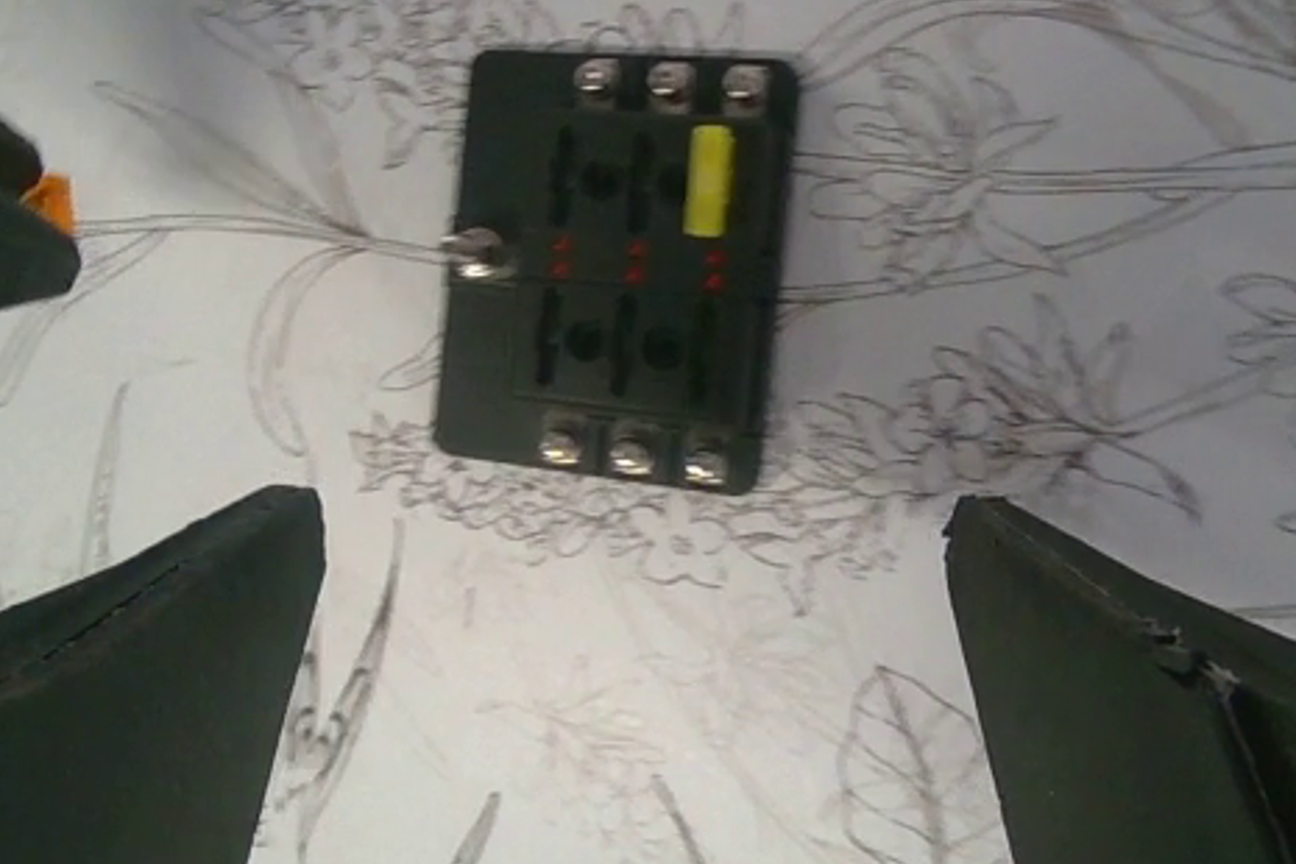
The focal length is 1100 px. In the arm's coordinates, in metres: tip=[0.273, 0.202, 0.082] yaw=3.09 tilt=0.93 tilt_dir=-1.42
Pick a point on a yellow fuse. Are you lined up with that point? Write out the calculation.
Yellow fuse: pixel (712, 143)
Going straight down, the gripper lands at: (714, 484)
Offset right in the image ~ 0.005 m
Offset up in the image ~ 0.061 m
Image right, in the arm's axes = (cos(yaw), sin(yaw)) = (cos(3.09), sin(3.09)) = (-0.999, 0.052)
Image up, in the arm's axes = (-sin(yaw), cos(yaw)) = (-0.052, -0.999)
Move = offset right * image right + offset up * image up = 0.005 * (-0.999, 0.052) + 0.061 * (-0.052, -0.999) = (-0.008, -0.061) m
Target = tip + move = (0.273, 0.202) + (-0.008, -0.061) = (0.265, 0.141) m
Distance to move = sqrt((-0.008)**2 + (-0.061)**2) = 0.062 m
Lined up (within 0.02 m)? 0.062 >= 0.02, so no
